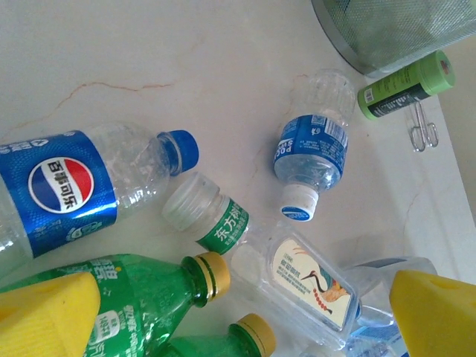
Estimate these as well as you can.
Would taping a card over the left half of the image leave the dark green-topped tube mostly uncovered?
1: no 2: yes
2

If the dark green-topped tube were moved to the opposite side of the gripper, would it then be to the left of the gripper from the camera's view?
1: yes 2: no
1

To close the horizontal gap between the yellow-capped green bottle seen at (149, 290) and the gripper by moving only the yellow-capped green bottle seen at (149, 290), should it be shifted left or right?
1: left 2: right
2

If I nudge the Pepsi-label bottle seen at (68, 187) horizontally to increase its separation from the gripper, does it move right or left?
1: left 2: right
1

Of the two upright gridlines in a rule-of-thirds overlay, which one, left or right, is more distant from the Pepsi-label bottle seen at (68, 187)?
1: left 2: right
2

